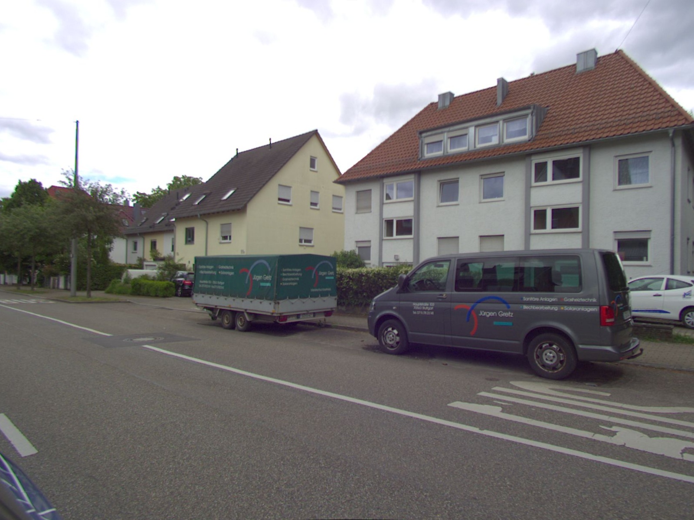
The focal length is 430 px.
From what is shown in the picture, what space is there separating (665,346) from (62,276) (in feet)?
138

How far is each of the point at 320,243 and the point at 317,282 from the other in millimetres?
21246

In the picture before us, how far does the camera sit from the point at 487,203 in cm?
1941

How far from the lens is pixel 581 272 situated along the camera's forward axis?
619cm

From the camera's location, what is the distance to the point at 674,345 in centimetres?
846

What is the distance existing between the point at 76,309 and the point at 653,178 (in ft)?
81.0

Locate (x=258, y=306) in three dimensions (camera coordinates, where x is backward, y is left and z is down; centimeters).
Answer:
(-1109, 226, 114)

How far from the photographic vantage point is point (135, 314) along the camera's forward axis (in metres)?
17.9

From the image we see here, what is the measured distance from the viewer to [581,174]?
16.6 meters

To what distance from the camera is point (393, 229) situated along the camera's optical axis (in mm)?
22702

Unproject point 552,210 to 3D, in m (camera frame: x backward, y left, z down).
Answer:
(-17.37, -8.32, -1.93)

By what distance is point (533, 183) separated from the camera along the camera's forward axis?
58.4ft

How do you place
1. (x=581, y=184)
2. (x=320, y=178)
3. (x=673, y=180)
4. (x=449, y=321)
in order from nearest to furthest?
(x=449, y=321) → (x=673, y=180) → (x=581, y=184) → (x=320, y=178)

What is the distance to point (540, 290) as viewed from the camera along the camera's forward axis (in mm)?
6602

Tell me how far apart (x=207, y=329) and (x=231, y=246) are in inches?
673

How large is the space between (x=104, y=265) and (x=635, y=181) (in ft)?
121

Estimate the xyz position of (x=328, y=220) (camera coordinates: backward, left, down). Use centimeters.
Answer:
(-3349, 139, -295)

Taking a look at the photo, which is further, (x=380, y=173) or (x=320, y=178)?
(x=320, y=178)

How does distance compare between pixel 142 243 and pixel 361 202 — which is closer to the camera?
pixel 361 202

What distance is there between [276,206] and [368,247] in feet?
28.6

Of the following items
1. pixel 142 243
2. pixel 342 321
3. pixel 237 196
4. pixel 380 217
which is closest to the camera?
pixel 342 321

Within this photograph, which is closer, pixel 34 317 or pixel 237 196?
pixel 34 317

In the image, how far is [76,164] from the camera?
2638 centimetres
